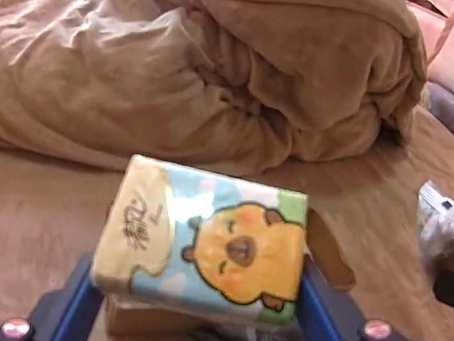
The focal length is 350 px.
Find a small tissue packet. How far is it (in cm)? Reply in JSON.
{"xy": [194, 241], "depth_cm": 10.2}
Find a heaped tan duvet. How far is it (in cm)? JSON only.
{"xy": [232, 69], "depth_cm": 52.5}
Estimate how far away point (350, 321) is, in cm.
7.7
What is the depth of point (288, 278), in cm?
9.9
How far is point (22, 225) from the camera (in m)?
0.394
